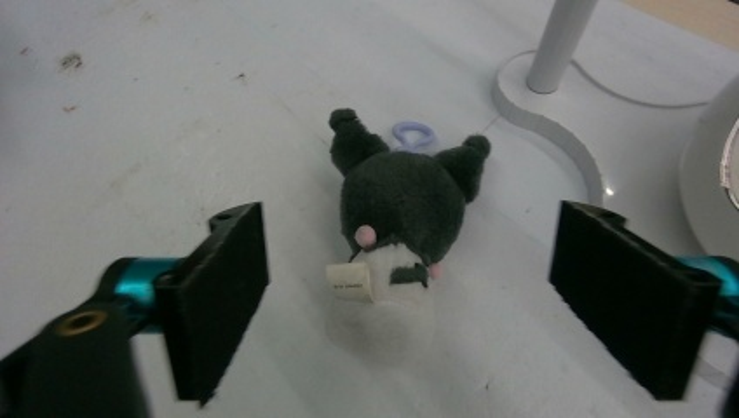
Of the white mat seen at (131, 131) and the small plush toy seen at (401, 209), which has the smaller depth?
small plush toy

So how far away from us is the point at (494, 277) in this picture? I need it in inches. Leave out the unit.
8.1

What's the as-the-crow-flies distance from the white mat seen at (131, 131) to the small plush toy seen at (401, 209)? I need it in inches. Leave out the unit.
8.7

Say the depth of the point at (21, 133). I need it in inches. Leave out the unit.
11.2

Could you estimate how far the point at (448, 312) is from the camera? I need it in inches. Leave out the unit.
7.8

